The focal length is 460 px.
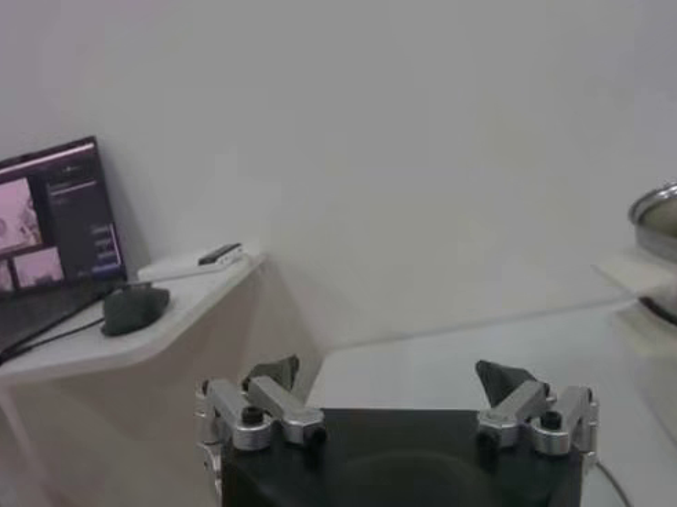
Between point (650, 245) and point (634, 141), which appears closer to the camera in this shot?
point (650, 245)

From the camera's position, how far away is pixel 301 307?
80.4 centimetres

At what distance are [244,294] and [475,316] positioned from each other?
40.3cm

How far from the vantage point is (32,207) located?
0.85 metres

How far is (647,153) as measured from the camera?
0.62 metres

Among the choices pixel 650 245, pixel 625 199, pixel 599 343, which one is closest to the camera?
pixel 650 245

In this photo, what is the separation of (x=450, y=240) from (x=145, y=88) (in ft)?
1.83

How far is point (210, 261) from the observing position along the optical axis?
0.72 metres

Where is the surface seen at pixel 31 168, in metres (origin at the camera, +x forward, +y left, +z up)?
(0.839, 0.543, 0.150)

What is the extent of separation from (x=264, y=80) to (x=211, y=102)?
0.10 m

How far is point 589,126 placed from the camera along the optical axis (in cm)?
63.1

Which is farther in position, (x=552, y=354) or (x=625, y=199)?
(x=625, y=199)

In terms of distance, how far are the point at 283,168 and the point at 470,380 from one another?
0.44 meters

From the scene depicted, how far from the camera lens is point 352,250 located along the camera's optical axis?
2.483 ft

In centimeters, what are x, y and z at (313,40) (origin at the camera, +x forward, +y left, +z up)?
(68.8, 3.7, 32.1)

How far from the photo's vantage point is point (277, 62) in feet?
2.32

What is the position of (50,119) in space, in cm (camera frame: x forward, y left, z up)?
(82.0, 49.9, 23.3)

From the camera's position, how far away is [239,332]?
2.775ft

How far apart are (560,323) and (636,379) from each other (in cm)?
16.8

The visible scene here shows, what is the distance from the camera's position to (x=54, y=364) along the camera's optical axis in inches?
19.89

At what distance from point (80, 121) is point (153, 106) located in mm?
143

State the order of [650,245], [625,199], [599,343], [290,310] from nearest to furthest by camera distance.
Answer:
[650,245]
[599,343]
[625,199]
[290,310]

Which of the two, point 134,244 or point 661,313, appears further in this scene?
point 134,244
